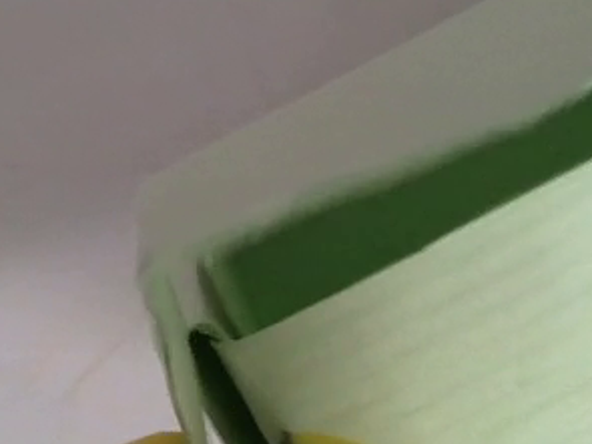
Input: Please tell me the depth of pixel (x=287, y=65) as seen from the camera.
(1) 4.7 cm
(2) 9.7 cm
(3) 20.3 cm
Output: 3
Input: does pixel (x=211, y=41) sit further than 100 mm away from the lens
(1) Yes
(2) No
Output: 1
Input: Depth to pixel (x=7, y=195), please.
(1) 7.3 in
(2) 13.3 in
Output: 1
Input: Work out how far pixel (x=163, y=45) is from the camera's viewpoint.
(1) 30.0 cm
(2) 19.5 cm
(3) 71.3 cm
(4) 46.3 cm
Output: 2
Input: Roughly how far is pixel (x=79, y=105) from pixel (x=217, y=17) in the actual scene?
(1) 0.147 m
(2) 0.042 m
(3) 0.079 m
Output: 2
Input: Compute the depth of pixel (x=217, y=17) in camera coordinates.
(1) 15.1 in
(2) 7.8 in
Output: 2
